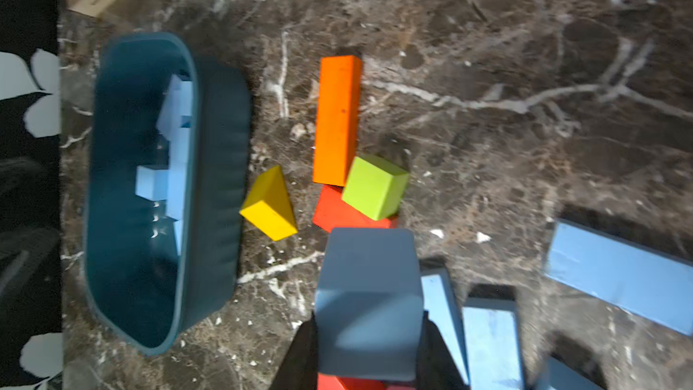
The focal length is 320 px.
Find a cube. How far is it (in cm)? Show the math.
Location: (370, 290)
Opposite edges: (315, 303), (422, 305)
Span in pixels = sqrt((422 - 315)**2 + (305 - 303)**2) = 107 px
Actual span ~ 3.0 cm
Distance = focal length * actual span / span in pixels = 320 * 3.0 / 107 = 9.0 cm
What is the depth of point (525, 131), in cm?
18.8
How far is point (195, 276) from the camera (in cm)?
24.9
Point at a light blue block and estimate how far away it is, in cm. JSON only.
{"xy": [440, 303], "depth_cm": 19.6}
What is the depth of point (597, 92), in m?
0.172
